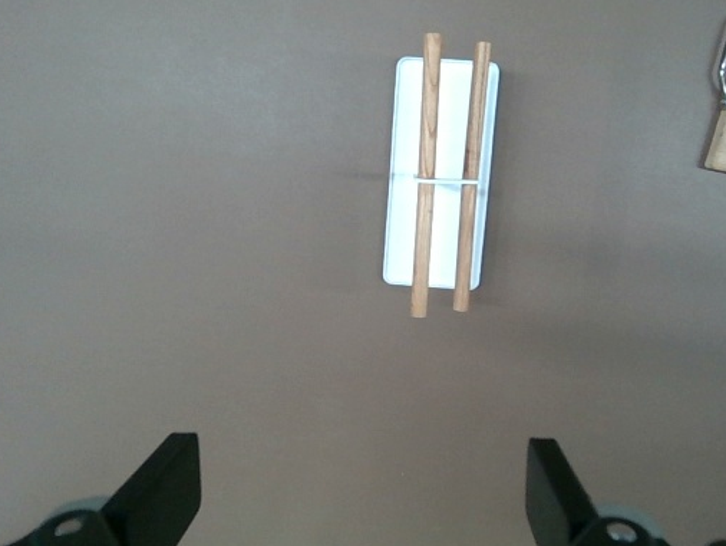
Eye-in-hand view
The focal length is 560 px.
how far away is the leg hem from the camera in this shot Leg hem not visible
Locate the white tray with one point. <403, 219>
